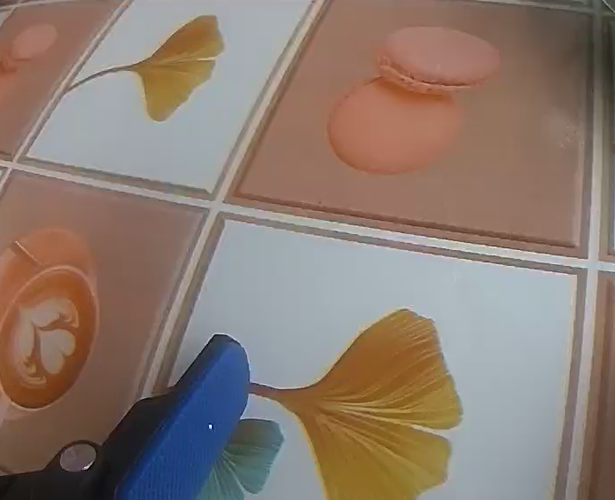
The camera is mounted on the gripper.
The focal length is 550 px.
- the spot at pixel (85, 253) distance from lens: 6.1in
- range to the spot at pixel (385, 467): 4.1in
- farther item, the spot at pixel (68, 352) vs the spot at pixel (612, 410): The spot at pixel (68, 352)
- closer to viewer the spot at pixel (169, 46) vs the spot at pixel (291, 119): The spot at pixel (291, 119)
- measured depth of the spot at pixel (518, 87): 5.6in
- spatial distance the spot at pixel (291, 119) to the spot at pixel (169, 46): 2.8in
- distance between the spot at pixel (85, 253) and the spot at pixel (612, 410): 5.6in
